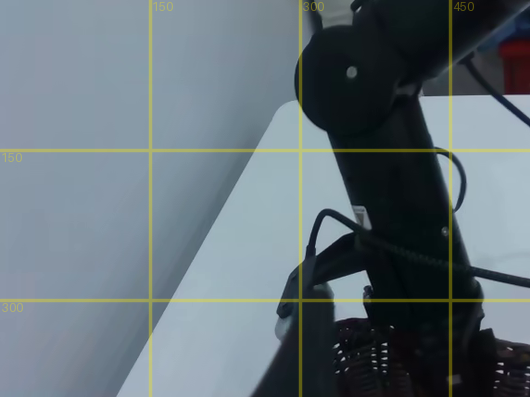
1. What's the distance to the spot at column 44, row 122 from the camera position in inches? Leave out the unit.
24.2
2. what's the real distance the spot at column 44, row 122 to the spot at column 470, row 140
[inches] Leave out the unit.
19.9
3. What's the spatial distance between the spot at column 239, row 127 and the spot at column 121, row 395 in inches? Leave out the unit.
18.7
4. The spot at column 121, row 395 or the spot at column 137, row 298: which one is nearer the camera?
spot at column 121, row 395
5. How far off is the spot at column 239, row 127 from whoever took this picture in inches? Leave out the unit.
37.6
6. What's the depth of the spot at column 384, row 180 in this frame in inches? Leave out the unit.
12.4
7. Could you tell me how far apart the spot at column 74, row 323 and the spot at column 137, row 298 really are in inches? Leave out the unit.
4.1
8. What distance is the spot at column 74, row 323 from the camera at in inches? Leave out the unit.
26.4
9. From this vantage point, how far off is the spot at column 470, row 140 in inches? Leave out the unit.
28.4
